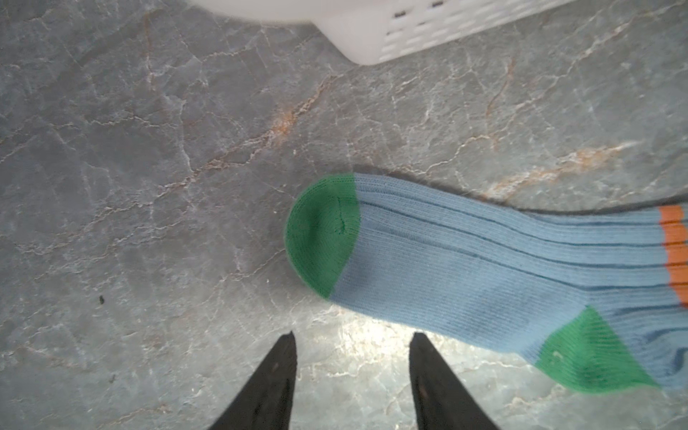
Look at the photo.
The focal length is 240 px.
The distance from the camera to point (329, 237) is 14 centimetres.
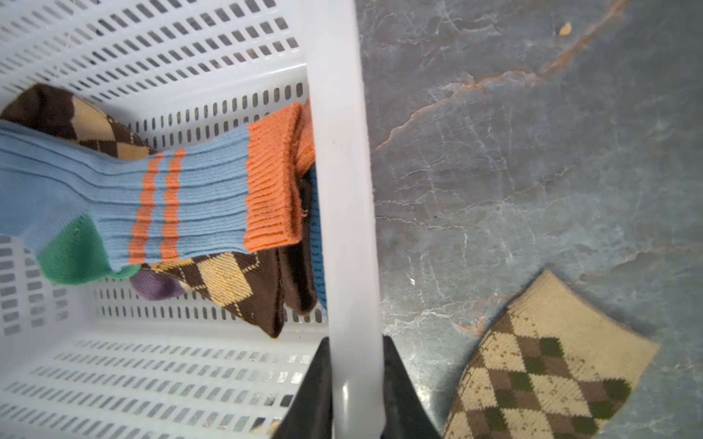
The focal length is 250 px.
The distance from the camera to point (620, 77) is 14 centimetres.
